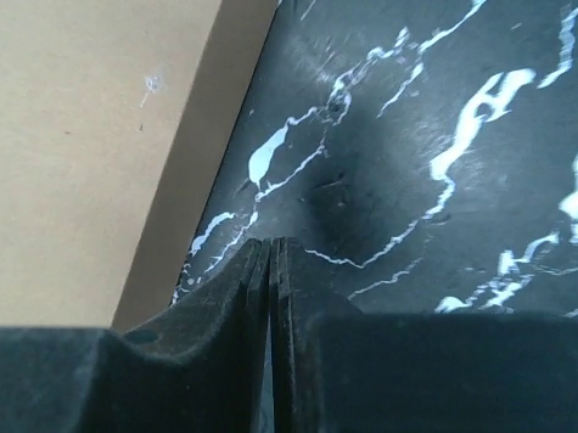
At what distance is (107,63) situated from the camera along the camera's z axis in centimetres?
19.3

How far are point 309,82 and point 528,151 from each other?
89mm

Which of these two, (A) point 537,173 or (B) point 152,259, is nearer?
(A) point 537,173

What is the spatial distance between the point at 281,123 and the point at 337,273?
66 millimetres

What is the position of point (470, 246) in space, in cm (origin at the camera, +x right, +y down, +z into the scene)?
(7.3, 1.2, 19.2)

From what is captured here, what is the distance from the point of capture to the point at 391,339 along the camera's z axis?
33 mm

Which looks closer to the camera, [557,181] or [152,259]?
[557,181]

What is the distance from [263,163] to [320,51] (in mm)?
50

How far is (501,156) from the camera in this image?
183 mm

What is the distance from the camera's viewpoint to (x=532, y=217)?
7.32 inches

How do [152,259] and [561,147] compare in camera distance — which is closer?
[561,147]

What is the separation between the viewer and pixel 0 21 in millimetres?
196

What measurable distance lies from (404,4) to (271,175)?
0.276ft

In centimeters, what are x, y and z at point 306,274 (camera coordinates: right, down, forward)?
(0.4, 1.3, 10.7)

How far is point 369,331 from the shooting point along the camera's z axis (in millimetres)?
36

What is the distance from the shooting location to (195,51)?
18.3cm

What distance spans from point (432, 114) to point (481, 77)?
23mm

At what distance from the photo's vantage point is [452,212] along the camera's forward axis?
0.190 m

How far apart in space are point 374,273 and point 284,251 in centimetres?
8.0

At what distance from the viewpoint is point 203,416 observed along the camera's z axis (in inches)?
2.54

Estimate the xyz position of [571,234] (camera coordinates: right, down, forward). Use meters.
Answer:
(0.110, 0.007, 0.185)
